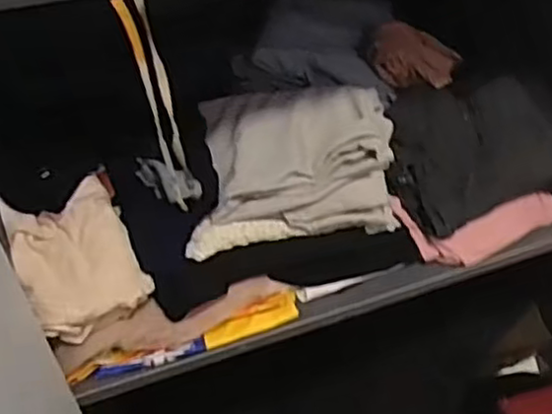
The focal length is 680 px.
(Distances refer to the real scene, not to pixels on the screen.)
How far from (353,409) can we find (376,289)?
374 mm

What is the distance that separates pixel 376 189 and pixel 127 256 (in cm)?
31.0

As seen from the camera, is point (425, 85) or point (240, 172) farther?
point (425, 85)

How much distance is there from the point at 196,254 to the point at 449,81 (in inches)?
18.69

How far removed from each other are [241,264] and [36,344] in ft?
0.795

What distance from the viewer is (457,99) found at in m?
0.998

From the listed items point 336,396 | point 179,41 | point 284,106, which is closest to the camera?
point 284,106

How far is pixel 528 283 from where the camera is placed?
4.213ft

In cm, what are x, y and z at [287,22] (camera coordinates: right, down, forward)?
(2.4, -31.0, 117.6)

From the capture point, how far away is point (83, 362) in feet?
2.695

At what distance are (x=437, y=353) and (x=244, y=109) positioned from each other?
0.604 meters

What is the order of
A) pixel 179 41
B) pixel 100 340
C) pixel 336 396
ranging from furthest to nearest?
pixel 336 396
pixel 179 41
pixel 100 340

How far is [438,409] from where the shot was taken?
121.6 cm

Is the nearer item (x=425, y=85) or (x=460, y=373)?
(x=425, y=85)

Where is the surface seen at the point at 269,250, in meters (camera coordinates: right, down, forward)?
(-0.006, 0.057, 0.882)

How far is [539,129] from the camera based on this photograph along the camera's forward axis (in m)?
0.988

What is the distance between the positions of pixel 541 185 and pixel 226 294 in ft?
1.654

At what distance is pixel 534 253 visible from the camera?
0.965 metres

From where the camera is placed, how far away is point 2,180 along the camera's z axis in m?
0.857

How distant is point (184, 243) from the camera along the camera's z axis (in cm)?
84.9

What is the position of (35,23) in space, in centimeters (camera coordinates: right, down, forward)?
(-28.2, -22.0, 89.7)

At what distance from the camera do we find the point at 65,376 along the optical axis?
2.673 ft
